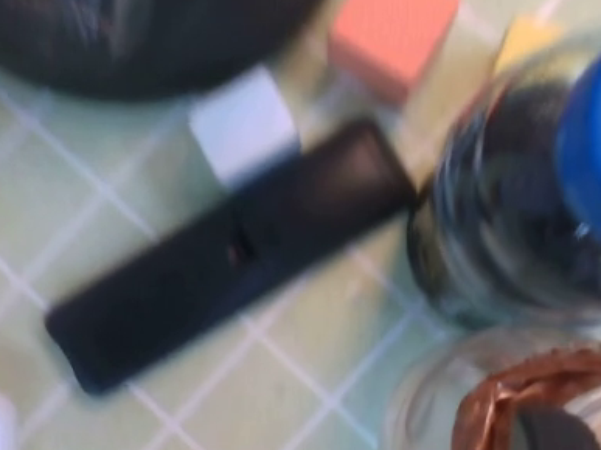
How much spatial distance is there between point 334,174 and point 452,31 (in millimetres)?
74

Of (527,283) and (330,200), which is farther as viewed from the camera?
(330,200)

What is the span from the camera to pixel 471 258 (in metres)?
0.223

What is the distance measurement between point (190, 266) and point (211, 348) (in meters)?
0.035

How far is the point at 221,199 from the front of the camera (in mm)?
367

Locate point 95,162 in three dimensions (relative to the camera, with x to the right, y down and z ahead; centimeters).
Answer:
(-7.9, -2.4, 37.1)

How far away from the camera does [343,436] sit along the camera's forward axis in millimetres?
355

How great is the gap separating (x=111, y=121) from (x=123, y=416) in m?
0.114

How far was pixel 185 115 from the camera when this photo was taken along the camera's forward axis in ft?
1.216

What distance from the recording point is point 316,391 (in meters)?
0.358

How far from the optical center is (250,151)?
1.095 ft

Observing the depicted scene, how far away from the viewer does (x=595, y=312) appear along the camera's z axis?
0.203 m

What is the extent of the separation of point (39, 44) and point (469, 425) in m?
0.241

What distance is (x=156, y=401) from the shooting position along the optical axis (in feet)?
1.185

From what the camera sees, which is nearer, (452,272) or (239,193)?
(452,272)

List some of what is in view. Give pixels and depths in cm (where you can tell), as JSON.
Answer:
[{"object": "black bar", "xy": [233, 249], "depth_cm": 35.0}, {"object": "white cube", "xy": [244, 124], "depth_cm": 33.5}, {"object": "short bottle", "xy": [542, 385]}, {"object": "pink cube", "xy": [390, 22], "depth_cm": 33.5}]

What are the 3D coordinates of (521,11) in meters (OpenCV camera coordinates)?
(0.085, -0.082, 0.366)
